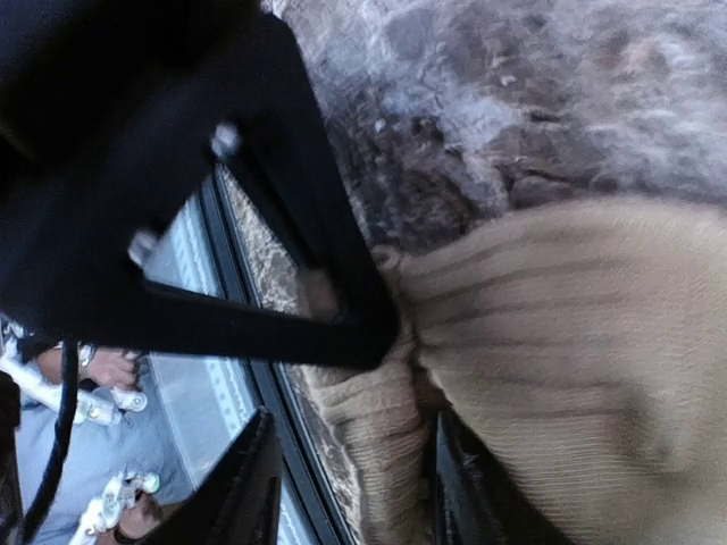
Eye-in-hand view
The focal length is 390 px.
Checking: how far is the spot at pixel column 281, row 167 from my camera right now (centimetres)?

7.2 centimetres

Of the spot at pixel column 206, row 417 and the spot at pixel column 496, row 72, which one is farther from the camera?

the spot at pixel column 206, row 417

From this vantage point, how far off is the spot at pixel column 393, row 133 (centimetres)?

9.7 centimetres

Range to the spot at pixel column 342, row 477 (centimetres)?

14.7 centimetres

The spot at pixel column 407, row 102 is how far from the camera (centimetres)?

9.2 centimetres

